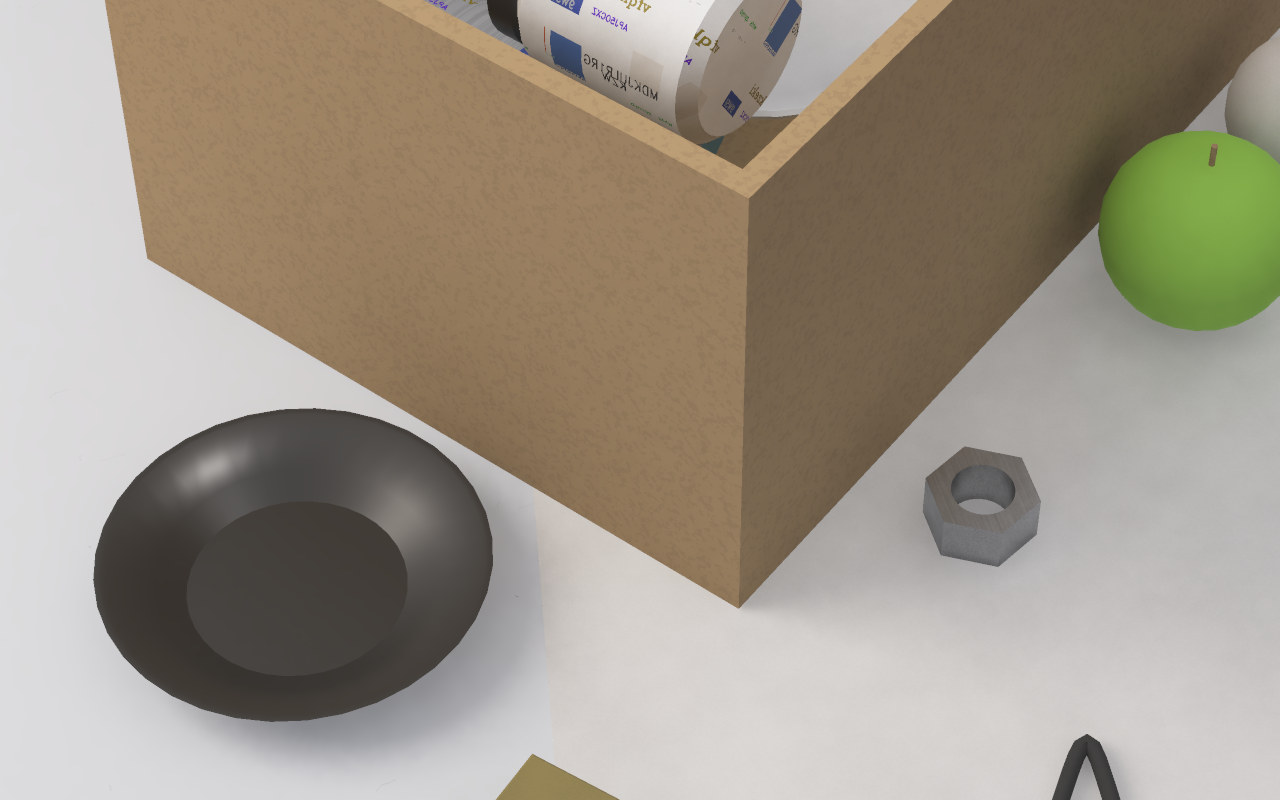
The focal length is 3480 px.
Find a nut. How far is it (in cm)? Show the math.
Location: (987, 484)
Edges: (924, 495), (1038, 518)
Size in the image = sqrt((1038 - 924)**2 + (518 - 495)**2) = 116 px
Actual size ~ 4.4 cm
Distance from the camera = focal length * actual size / size in the image = 3480 * 4.4 / 116 = 132.0 cm
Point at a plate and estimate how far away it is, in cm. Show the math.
Location: (293, 564)
Edges: (96, 597), (490, 532)
Size in the image = sqrt((490 - 96)**2 + (597 - 532)**2) = 399 px
Actual size ~ 14.8 cm
Distance from the camera = focal length * actual size / size in the image = 3480 * 14.8 / 399 = 129.1 cm
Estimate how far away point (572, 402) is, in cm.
128.7
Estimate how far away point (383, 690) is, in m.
1.256
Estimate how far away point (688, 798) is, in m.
1.248
